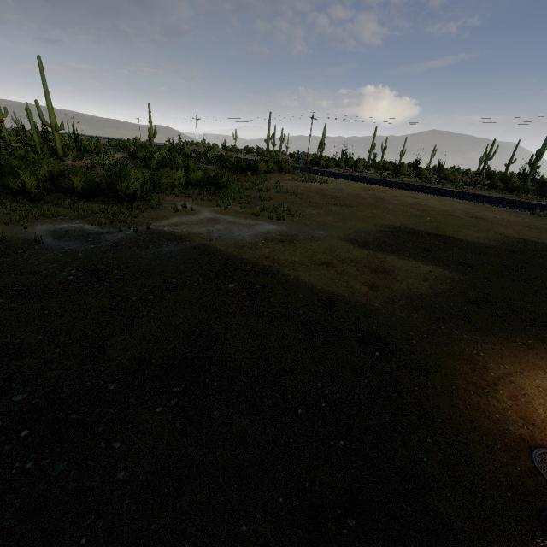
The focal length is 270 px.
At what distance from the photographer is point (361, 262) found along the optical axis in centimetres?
961

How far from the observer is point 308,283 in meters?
7.99

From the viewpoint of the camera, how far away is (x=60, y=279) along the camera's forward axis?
703 centimetres

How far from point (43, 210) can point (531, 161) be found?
6818 cm

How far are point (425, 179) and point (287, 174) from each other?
74.9 feet

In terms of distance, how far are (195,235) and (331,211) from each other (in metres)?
9.44

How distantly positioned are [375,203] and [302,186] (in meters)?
7.84

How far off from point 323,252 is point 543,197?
1335 inches

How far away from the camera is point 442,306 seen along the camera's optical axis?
7.26m

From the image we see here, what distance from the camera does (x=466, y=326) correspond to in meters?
6.44

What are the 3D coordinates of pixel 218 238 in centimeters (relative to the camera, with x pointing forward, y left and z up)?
(1113, 224, 141)

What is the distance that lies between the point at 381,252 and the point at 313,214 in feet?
21.7

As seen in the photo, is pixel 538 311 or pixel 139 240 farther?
pixel 139 240

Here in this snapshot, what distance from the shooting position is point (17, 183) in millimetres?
13383

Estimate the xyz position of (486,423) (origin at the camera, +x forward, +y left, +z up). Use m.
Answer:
(3.96, -3.09, -2.17)

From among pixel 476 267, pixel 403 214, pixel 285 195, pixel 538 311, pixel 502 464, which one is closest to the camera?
pixel 502 464

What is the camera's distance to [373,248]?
1118cm

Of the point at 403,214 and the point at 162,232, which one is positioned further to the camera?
the point at 403,214

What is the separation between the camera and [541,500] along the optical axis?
3061 millimetres

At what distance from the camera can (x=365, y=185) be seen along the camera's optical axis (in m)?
29.8

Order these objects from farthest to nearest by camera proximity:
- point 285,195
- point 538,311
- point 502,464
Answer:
point 285,195 → point 538,311 → point 502,464

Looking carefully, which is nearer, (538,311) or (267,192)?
(538,311)

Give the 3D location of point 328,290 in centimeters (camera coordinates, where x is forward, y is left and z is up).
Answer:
(768, -155, -47)
